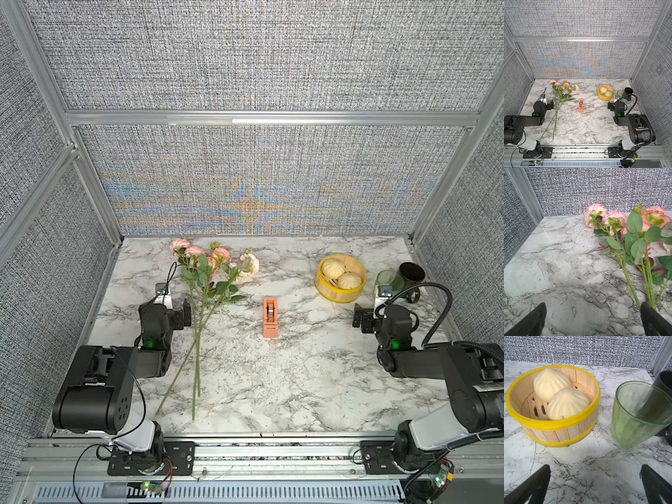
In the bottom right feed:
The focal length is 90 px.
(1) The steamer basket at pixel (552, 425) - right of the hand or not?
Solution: no
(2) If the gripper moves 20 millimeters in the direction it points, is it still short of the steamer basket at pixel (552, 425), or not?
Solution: yes
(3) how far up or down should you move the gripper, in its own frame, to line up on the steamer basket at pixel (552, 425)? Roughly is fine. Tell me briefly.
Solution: About 20 millimeters up.
